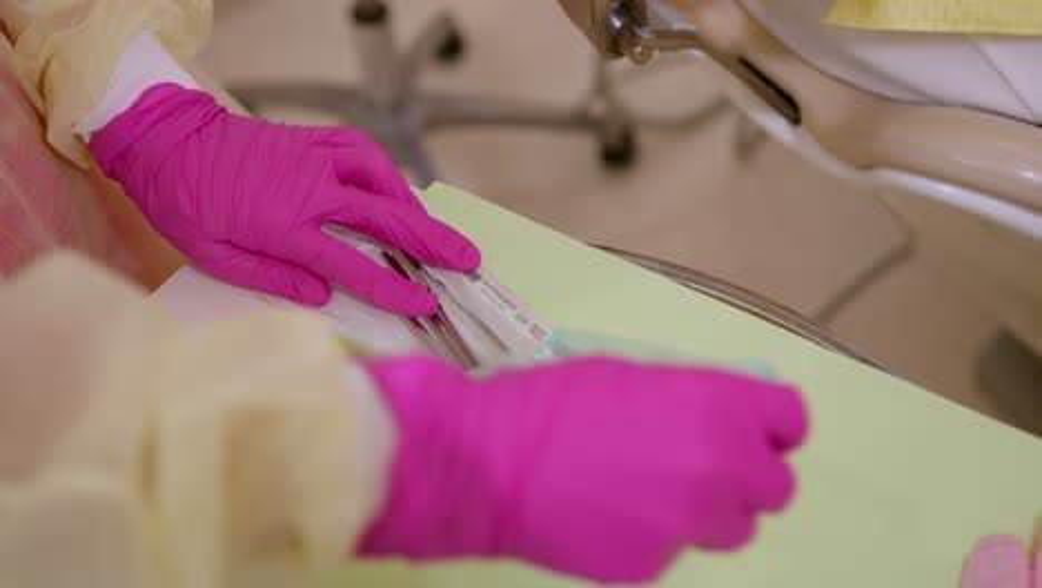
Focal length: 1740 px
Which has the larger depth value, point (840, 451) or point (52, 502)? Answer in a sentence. Between point (840, 451) and point (52, 502), the more distant from the lens is point (840, 451).
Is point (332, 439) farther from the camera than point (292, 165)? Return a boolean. false
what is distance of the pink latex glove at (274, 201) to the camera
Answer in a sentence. The estimated depth of the pink latex glove at (274, 201) from the camera is 0.855 m.
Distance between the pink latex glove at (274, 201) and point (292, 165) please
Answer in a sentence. Going straight from the pink latex glove at (274, 201) to point (292, 165) covers 0.021 m.
